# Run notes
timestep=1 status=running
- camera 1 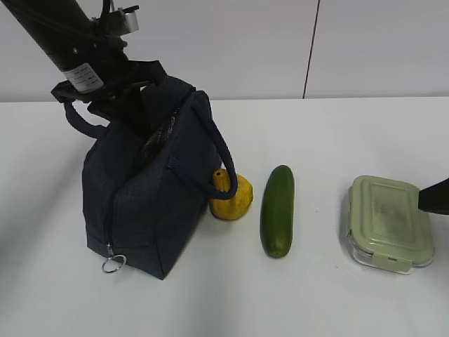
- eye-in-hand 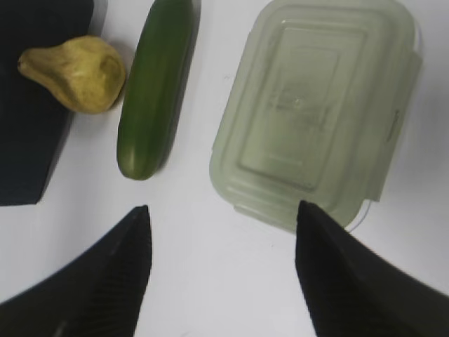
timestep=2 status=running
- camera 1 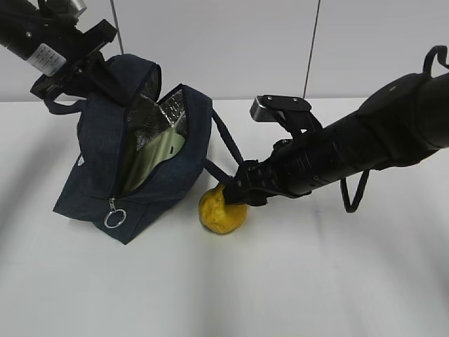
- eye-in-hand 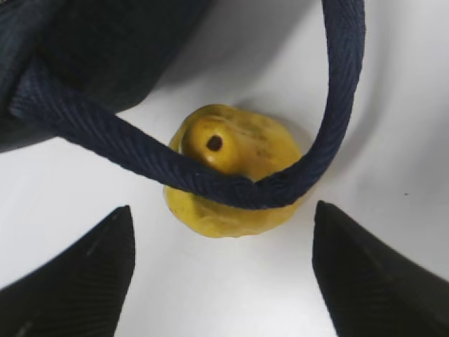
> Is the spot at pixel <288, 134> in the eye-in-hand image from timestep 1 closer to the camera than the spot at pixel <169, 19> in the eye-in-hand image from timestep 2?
No.
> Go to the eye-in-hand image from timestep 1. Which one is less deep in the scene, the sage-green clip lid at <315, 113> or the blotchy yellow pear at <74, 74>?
The sage-green clip lid.
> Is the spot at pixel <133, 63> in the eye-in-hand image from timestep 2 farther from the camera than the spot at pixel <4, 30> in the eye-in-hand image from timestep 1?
No.
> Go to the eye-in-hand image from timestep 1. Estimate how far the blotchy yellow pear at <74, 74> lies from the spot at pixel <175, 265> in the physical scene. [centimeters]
18.7 cm.
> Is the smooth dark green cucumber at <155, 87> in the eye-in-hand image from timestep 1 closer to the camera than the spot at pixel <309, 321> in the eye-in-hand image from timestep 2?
No.
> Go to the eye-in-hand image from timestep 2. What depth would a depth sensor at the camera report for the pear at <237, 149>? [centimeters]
14.1 cm.
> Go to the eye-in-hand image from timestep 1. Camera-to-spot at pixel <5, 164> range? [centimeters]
31.6 cm.
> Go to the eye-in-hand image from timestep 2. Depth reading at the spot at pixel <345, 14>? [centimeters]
10.5 cm.
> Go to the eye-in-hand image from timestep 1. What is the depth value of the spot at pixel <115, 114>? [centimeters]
35.1 cm.
